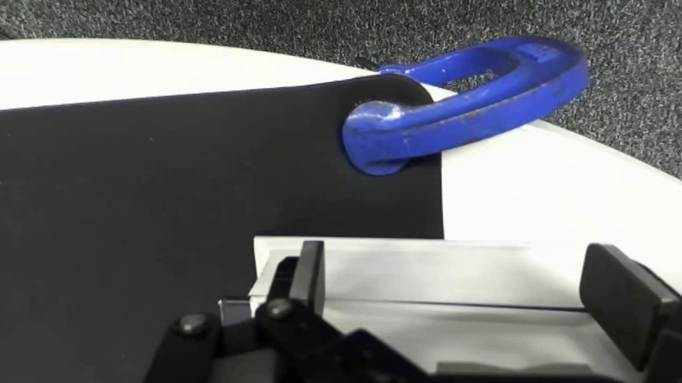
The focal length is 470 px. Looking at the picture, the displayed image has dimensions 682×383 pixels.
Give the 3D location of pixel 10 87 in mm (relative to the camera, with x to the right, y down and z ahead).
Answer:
(-134, -42, 199)

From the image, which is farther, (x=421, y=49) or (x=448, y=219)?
(x=421, y=49)

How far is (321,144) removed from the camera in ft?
0.611

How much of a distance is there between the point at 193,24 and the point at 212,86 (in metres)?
0.790

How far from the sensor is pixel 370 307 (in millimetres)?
174

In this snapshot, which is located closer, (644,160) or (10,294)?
(10,294)

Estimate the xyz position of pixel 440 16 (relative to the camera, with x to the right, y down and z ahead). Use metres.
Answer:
(0.178, -0.311, 0.843)

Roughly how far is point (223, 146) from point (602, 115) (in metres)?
0.885

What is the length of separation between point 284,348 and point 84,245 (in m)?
0.156

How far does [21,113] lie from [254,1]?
739 millimetres

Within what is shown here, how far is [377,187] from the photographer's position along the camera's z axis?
7.53 inches

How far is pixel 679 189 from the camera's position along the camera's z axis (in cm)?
18.8

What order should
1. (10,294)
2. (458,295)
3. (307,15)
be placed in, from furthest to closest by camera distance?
1. (307,15)
2. (10,294)
3. (458,295)

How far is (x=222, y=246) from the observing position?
210 millimetres

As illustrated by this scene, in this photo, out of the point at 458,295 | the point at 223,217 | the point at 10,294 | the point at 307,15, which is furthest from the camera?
the point at 307,15

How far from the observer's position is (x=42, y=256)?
8.74 inches

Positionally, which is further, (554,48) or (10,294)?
(10,294)

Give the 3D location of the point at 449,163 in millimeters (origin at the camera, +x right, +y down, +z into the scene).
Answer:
(43, -11, 187)

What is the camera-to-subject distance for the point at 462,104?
16.0cm

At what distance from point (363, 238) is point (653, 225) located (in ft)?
0.391

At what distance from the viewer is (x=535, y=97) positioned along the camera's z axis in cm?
14.7

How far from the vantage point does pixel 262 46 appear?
0.896 m
